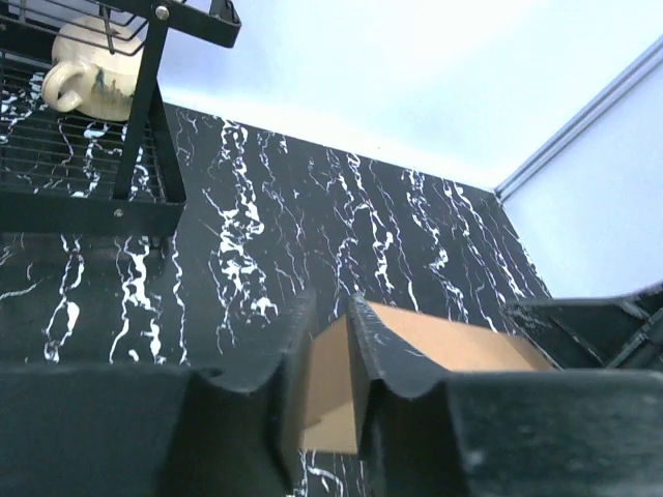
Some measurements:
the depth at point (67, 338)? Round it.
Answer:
~13in
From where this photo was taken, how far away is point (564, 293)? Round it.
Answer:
~31in
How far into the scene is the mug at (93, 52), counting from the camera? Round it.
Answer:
~17in
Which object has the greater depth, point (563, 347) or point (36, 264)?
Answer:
point (36, 264)
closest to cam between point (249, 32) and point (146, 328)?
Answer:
point (146, 328)
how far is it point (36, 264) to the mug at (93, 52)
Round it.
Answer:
~9in
